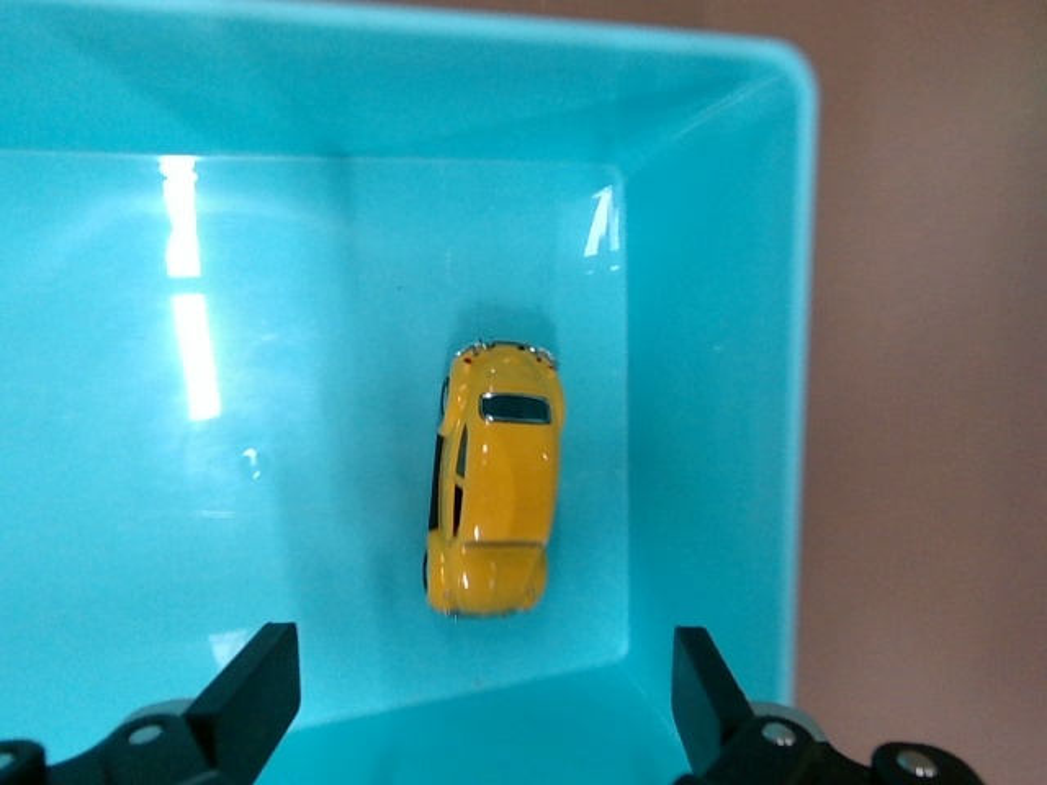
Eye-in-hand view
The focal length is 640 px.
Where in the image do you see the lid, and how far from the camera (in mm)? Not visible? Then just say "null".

null

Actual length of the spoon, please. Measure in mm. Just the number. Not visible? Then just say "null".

null

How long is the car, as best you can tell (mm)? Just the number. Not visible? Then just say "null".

103

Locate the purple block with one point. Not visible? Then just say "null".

null

